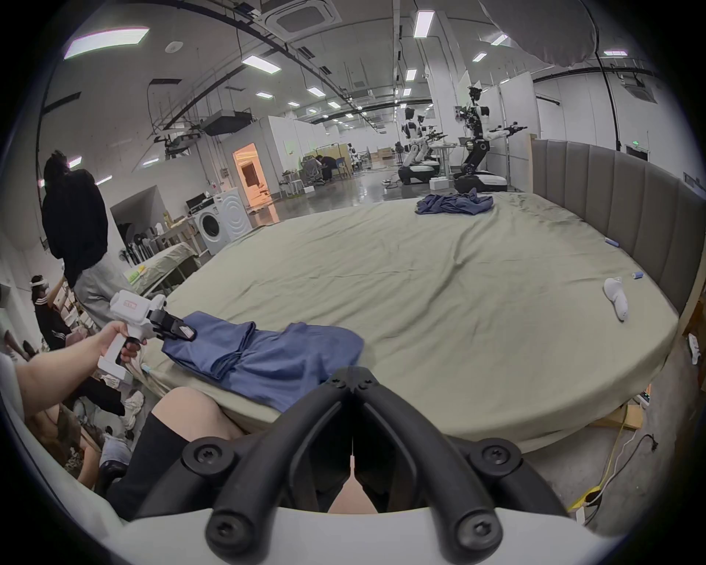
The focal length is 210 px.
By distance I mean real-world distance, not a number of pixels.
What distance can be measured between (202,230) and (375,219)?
299.3 centimetres

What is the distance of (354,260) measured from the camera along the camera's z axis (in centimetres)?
60.7

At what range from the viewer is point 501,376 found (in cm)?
22.9

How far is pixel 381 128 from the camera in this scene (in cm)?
615.9

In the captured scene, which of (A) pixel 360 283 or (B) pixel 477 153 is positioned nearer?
(A) pixel 360 283

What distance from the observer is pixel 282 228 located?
1131 mm

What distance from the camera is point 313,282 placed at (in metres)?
0.55

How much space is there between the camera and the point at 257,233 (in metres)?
1.23

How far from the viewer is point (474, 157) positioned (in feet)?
6.73

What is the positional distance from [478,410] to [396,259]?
0.43 metres

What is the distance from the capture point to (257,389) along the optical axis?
28.6 centimetres

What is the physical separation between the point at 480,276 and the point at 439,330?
19.4 cm

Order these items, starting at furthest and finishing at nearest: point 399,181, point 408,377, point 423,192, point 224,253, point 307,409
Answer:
point 399,181
point 423,192
point 224,253
point 408,377
point 307,409

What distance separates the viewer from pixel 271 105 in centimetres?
548.9

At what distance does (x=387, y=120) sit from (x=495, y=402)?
8.35 m

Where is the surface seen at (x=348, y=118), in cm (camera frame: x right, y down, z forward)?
(-16.4, -597.4, 613.0)

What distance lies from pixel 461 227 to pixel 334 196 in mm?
4102

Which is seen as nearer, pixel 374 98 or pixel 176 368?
pixel 176 368

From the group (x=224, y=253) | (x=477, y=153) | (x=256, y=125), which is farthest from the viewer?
(x=256, y=125)

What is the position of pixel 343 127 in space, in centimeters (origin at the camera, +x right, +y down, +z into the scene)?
(-32.7, -572.5, 633.0)

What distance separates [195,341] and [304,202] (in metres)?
4.89

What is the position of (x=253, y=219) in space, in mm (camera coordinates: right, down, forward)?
(-2419, -1551, 4612)

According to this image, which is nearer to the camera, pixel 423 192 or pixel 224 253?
pixel 224 253
